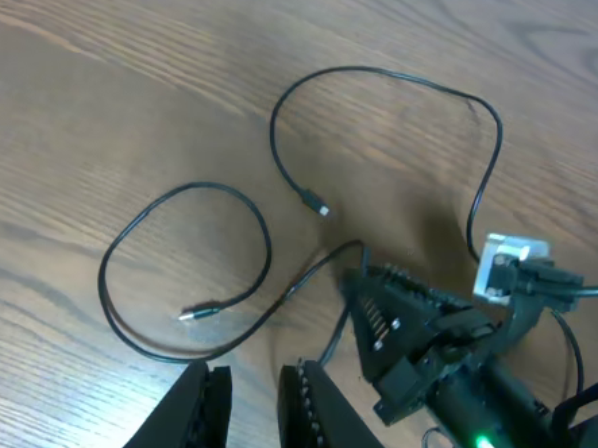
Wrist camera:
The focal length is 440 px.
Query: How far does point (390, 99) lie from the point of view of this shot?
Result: 49.6cm
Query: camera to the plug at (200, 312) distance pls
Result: 38.9cm
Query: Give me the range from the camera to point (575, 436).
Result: 18.5cm
